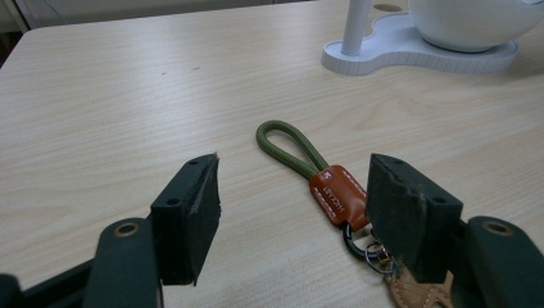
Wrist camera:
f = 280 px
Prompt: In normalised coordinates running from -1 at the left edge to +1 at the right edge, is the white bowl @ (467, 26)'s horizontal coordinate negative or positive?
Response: positive

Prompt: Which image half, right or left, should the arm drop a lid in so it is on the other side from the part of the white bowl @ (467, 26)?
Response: left

